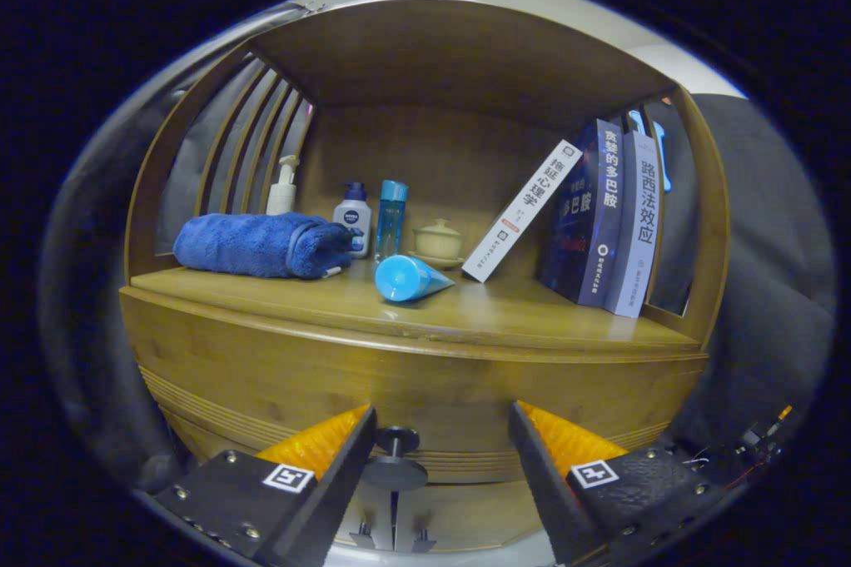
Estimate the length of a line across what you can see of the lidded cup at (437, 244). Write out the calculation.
True span ~ 6.8 cm
Edges: (415, 244), (462, 244)
Apparent span = 462 - 415 = 47 px
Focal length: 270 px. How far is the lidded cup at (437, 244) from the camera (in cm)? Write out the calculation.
Depth = focal length * true span / apparent span = 270 * 6.8 / 47 = 39.1 cm
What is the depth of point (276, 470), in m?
0.063
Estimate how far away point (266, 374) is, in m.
0.132
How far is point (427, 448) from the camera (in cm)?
14.9
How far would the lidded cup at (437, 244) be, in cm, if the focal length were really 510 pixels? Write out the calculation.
Depth = focal length * true span / apparent span = 510 * 6.8 / 47 = 73.8 cm
